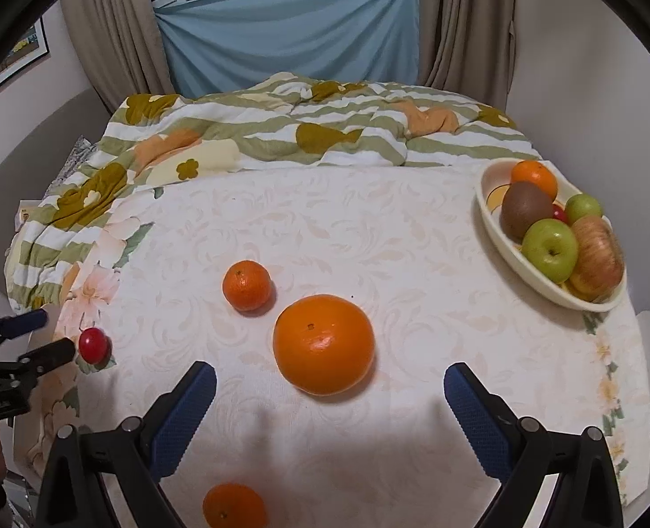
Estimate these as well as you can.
From where the picture was taken, point column 358, row 444 is about 5.4 inches away.
Comparing point column 442, row 191 and point column 456, row 161, the more distant object is point column 456, row 161.
Point column 158, row 304 sits 8.2 inches from the camera.
Relative to the camera, point column 491, row 225 sits at a depth of 7.4 inches.
Point column 514, row 185 appears at a camera distance of 8.2 inches.
The camera sees point column 286, row 153 at a depth of 25.6 inches.
Going straight from point column 358, row 444 to point column 158, row 304 covers 7.7 inches.
